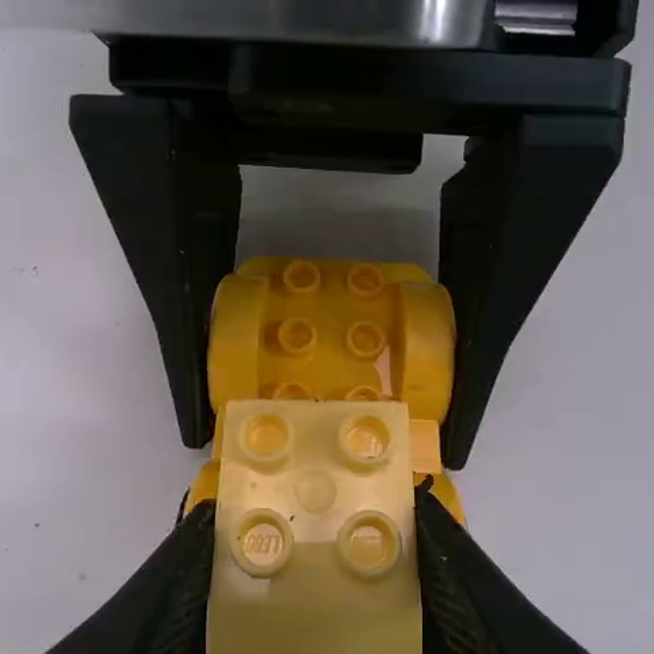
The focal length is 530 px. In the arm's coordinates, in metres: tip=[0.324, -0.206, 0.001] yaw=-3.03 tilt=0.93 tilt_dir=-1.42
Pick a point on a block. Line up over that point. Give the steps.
Block: pixel (315, 593)
Spot straight below the gripper: (316, 525)
Error right in the picture ≈ 0.001 m
Error up in the picture ≈ -0.011 m
Picture right, in the arm's axes = (cos(yaw), sin(yaw)) = (cos(-3.03), sin(-3.03)) = (-0.994, -0.111)
Picture up, in the arm's axes = (-sin(yaw), cos(yaw)) = (0.111, -0.994)
Move = error right × picture right + error up × picture up = 0.001 × (-0.994, -0.111) + (-0.011) × (0.111, -0.994) = (-0.002, 0.011) m
New position = tip + move = (0.324, -0.206) + (-0.002, 0.011) = (0.322, -0.195) m
Length of the move = √((-0.002)² + 0.011²) = 0.011 m
Lined up to begin with (within 0.02 m)? 0.011 < 0.02, so yes
